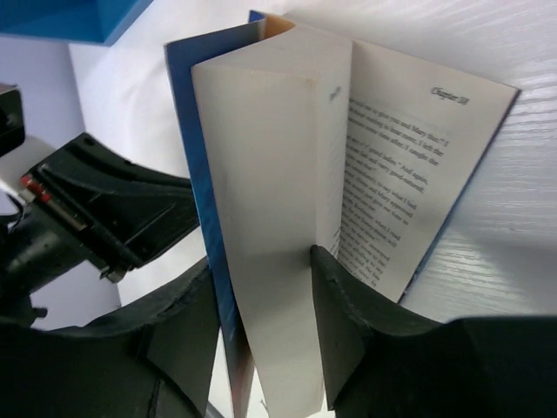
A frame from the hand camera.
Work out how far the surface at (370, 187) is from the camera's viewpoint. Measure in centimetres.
The camera is 18.0cm from the surface at (370, 187).
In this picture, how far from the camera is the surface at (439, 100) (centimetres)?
It's about 14.2cm away.
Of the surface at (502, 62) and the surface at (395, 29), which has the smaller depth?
Looks like the surface at (502, 62).
